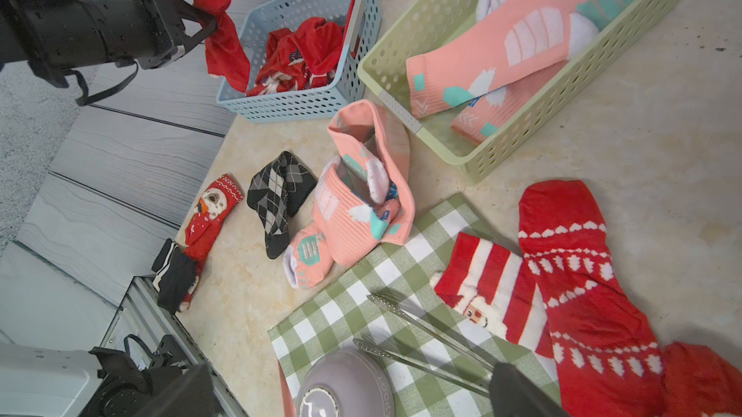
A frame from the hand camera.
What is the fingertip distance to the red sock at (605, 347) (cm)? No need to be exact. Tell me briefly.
Approximately 26 cm.
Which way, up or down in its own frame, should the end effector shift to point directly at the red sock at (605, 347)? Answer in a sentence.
It's down in the gripper's frame.
